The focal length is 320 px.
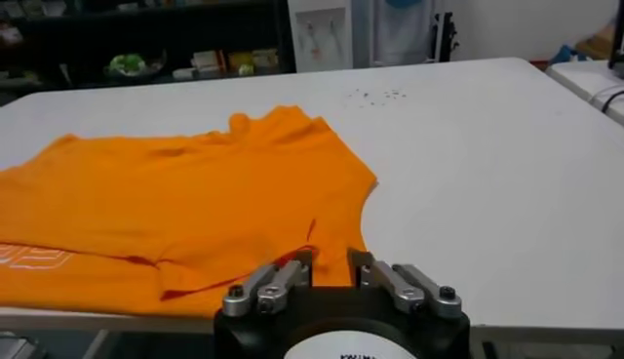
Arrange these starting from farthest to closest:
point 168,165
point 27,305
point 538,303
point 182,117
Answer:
point 182,117
point 168,165
point 27,305
point 538,303

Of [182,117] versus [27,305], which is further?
[182,117]

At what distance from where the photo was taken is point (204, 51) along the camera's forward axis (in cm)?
202.2

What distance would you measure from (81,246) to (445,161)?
436 mm

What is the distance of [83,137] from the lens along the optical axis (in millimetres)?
583

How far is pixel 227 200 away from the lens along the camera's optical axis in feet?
1.275

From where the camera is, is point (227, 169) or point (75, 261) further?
point (227, 169)

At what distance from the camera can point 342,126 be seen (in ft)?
1.688

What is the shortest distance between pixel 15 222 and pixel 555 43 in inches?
93.90

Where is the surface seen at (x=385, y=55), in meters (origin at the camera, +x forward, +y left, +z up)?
(1.928, -0.420, 0.765)

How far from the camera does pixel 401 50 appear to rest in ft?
6.274

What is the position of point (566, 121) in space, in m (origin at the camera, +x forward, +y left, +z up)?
(0.458, -0.360, 0.088)

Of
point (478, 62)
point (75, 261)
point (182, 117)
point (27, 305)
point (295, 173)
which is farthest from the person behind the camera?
point (478, 62)

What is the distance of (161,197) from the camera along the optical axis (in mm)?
407

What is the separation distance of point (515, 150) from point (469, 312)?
26.0cm

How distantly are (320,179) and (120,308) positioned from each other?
244 mm

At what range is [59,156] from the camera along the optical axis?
52.7cm

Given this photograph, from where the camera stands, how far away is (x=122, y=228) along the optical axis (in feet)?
1.197

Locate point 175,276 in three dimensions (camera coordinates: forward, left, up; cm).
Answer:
(29.7, 12.9, -8.6)

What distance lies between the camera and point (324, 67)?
1.688m

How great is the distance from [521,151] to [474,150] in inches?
2.20

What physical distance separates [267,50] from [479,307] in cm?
191.1

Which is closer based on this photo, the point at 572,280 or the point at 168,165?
the point at 572,280
